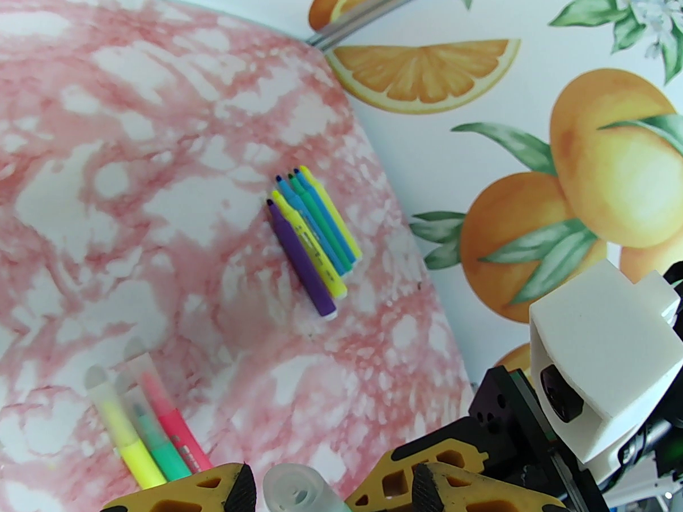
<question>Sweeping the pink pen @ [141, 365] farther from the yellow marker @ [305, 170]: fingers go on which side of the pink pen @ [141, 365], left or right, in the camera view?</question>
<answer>right</answer>
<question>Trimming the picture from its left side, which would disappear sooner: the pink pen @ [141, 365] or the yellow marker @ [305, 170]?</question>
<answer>the pink pen</answer>
